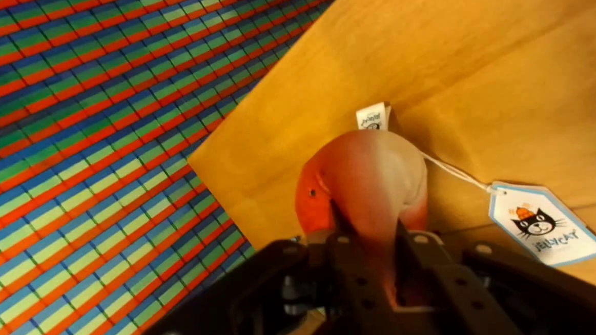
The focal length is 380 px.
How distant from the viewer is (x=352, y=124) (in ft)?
0.74

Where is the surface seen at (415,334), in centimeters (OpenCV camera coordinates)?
(2.7, 3.9, 8.6)

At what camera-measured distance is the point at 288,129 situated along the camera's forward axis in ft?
0.87

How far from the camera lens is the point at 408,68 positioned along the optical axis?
18.5 centimetres

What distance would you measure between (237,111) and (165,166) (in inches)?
14.65

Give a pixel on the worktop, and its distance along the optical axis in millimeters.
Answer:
[517,78], 158 millimeters

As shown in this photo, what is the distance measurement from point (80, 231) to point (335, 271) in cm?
53.8

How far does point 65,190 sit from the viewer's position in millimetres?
531

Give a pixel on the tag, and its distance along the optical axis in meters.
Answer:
(548, 224), 0.182 meters

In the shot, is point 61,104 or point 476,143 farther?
point 61,104

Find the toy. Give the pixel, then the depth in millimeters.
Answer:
(360, 165), 154 millimeters

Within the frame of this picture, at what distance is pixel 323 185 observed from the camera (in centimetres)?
16.2

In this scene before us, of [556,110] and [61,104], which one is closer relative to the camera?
[556,110]

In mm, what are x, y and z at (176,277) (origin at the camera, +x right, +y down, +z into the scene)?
(-193, 175, 593)

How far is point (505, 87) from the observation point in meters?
0.16

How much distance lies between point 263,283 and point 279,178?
7.99 inches

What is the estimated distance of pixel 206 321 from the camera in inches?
3.44

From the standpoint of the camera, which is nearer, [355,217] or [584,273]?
[355,217]

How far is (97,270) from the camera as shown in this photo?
0.53 metres

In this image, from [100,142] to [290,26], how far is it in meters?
0.53
